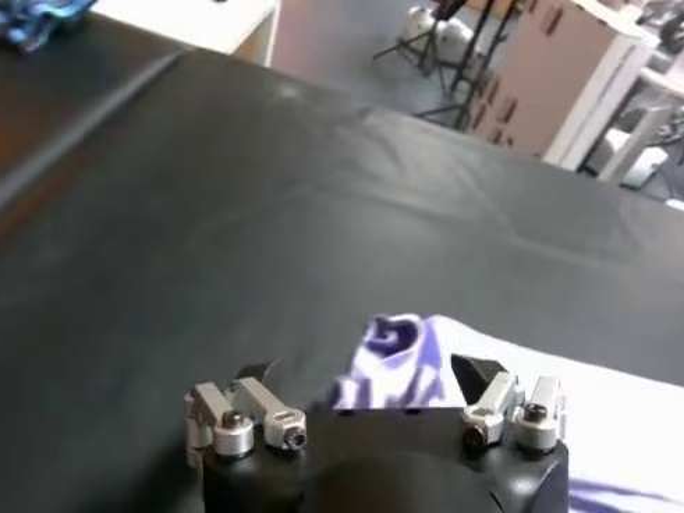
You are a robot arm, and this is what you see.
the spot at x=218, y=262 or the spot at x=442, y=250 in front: The spot at x=218, y=262.
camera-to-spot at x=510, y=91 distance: 163.1 centimetres.
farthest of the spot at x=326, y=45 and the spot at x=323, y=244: The spot at x=326, y=45.
